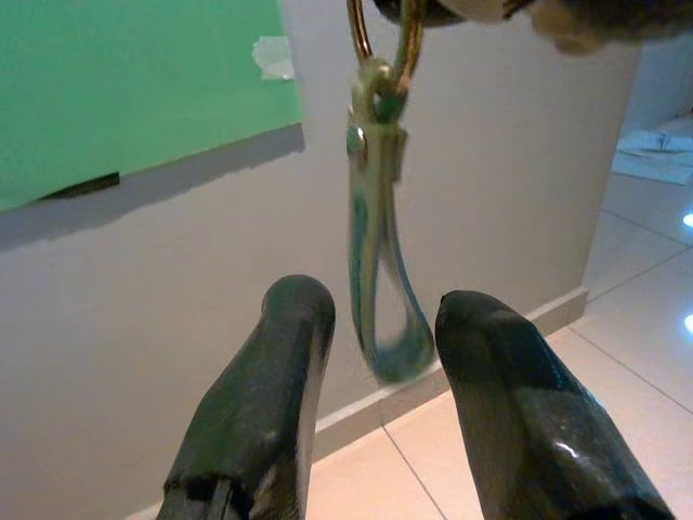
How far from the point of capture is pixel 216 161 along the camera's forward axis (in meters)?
0.531

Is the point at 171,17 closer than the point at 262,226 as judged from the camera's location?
Yes

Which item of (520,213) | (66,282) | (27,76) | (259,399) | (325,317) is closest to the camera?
(259,399)

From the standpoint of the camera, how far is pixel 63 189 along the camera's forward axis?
454mm

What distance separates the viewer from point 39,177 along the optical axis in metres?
0.441

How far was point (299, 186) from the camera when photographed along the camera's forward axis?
601 millimetres

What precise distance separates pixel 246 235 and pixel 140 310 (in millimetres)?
170

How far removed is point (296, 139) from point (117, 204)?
0.225 metres

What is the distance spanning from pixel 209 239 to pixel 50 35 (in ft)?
0.878

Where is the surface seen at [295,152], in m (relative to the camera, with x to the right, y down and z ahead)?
(-0.071, -0.147, 0.573)

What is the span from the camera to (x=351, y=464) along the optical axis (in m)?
0.891

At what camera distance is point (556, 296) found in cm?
107.0

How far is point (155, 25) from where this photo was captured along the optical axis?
42.7 centimetres

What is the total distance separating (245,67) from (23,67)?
0.203 m

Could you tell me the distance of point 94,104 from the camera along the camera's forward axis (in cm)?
43.4

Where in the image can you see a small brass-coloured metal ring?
[381,38]

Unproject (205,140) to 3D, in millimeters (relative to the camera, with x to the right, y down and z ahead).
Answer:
(-164, -143, 501)

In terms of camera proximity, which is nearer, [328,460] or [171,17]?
[171,17]
